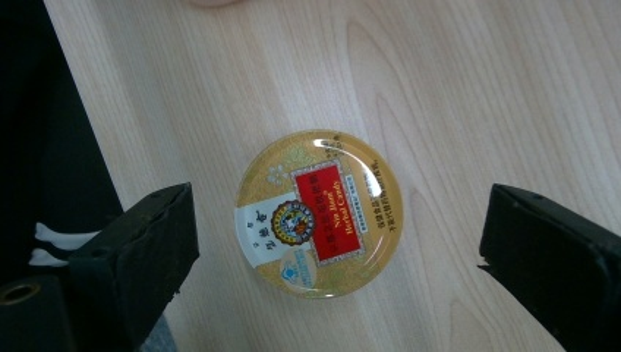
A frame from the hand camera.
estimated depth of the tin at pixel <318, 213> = 0.132 metres
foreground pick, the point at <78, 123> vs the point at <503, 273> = The point at <503, 273>
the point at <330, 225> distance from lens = 0.132 metres
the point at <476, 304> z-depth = 0.164 metres
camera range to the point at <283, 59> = 0.157 metres
